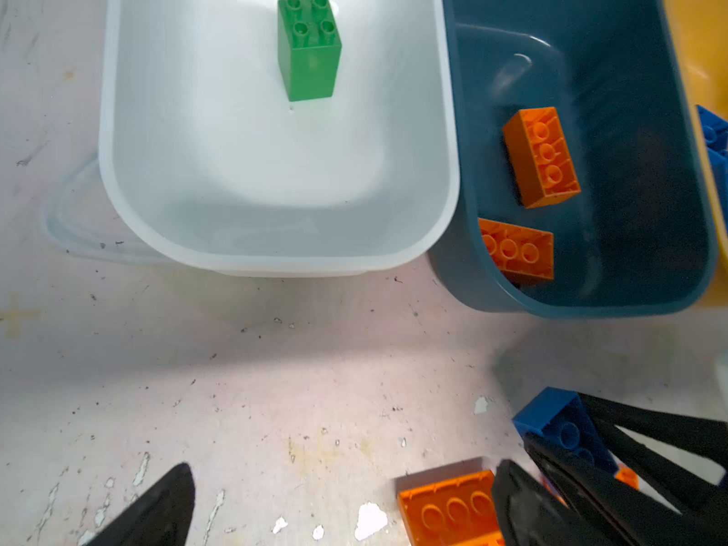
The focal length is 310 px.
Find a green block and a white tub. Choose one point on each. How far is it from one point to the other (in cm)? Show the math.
Green block: at (309, 40), depth ≈ 18.1 cm
White tub: at (251, 183), depth ≈ 20.2 cm
Gap in the image plane ≈ 8.2 cm
Depth gap = 20.2 - 18.1 = 2.1 cm
Distance = √(gap in the image plane² + depth gap²) = √(8.2² + 2.1²) = 8.5 cm
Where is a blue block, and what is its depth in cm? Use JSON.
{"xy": [555, 417], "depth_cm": 15.7}
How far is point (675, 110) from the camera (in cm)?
19.7
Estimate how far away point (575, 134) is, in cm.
25.5
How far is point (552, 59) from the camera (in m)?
0.261
